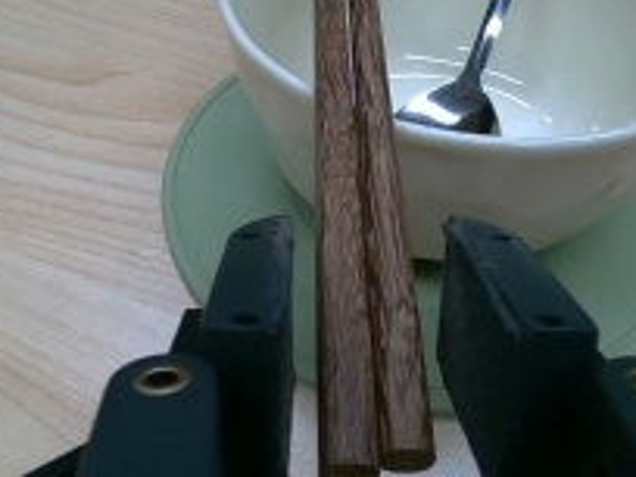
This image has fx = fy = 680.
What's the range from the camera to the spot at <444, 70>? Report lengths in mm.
224 mm
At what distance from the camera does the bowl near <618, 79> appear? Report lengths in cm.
19.3 cm
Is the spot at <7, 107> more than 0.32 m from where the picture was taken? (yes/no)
No
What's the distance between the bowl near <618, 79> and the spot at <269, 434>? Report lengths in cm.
16.3 cm
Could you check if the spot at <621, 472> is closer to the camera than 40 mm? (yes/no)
No
